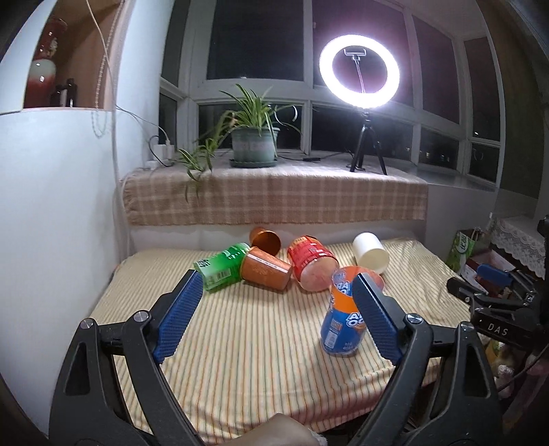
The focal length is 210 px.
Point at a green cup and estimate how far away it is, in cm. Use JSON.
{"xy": [221, 265], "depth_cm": 37.6}
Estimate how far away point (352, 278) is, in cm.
23.9
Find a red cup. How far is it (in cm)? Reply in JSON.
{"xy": [310, 262], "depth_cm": 35.5}
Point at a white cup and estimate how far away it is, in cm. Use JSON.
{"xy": [371, 252], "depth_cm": 40.6}
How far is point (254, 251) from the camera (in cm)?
39.5
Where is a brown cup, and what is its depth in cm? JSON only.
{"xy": [265, 269], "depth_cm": 37.3}
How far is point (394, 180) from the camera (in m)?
0.536
